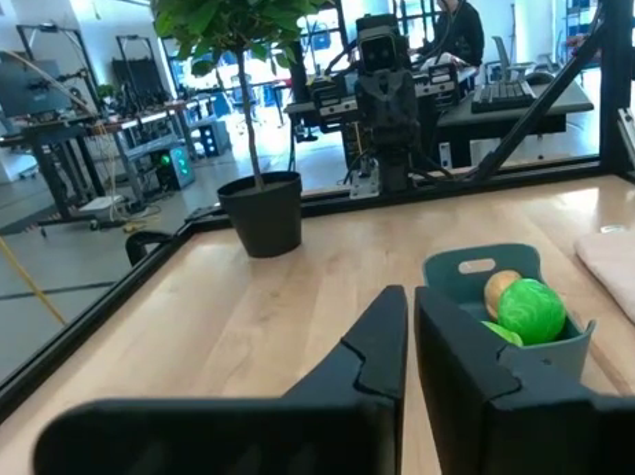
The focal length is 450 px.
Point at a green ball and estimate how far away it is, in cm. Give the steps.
Position in the image: (531, 308)
Edges: (514, 330), (553, 291)
Apparent size = √((553 − 514)² + (330 − 291)²) = 55 px
Real size ≈ 4.4 cm
Distance = focal length × real size / apparent size = 450 × 4.4 / 55 = 36.0 cm
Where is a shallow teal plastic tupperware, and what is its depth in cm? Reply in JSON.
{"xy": [513, 256], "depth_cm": 41.5}
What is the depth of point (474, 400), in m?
0.064
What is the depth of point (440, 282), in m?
0.424
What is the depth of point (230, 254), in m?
0.662
